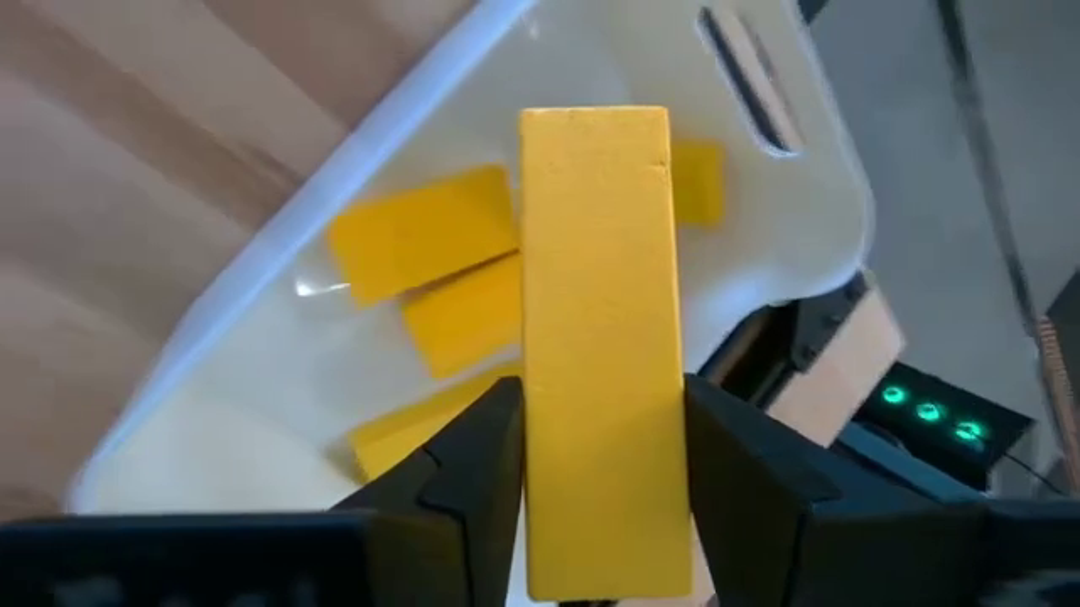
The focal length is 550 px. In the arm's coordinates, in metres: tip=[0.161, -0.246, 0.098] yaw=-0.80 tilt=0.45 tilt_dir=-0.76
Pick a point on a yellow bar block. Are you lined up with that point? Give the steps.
Yellow bar block: at (604, 440)
Going straight down, the gripper lands at: (602, 399)
Offset right in the image: about -0.009 m
Offset up in the image: about 0.001 m
Image right, in the arm's axes = (cos(yaw), sin(yaw)) = (cos(-0.80), sin(-0.80)) = (0.697, -0.717)
Image up, in the arm's axes = (-sin(yaw), cos(yaw)) = (0.717, 0.697)
Move = offset right * image right + offset up * image up = -0.009 * (0.697, -0.717) + 0.001 * (0.717, 0.697) = (-0.006, 0.007) m
Target = tip + move = (0.161, -0.246) + (-0.006, 0.007) = (0.155, -0.239) m
Length of the move = sqrt((-0.006)^2 + 0.007^2) = 0.009 m
Lined up (within 0.02 m)? 0.009 < 0.02, so yes
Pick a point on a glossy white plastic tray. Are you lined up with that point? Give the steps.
Glossy white plastic tray: at (287, 365)
Going straight down, the gripper lands at: (602, 399)
Offset right in the image: about -0.059 m
Offset up in the image: about -0.029 m (measured parallel to the ground, though from here the point appears above the landing spot)
Image right, in the arm's axes = (cos(yaw), sin(yaw)) = (cos(-0.80), sin(-0.80)) = (0.697, -0.717)
Image up, in the arm's axes = (-sin(yaw), cos(yaw)) = (0.717, 0.697)
Move = offset right * image right + offset up * image up = -0.059 * (0.697, -0.717) + (-0.029) * (0.717, 0.697) = (-0.062, 0.022) m
Target = tip + move = (0.161, -0.246) + (-0.062, 0.022) = (0.099, -0.224) m
Length of the move = sqrt((-0.062)^2 + 0.022^2) = 0.066 m
Lined up (within 0.02 m)? 0.066 >= 0.02, so no
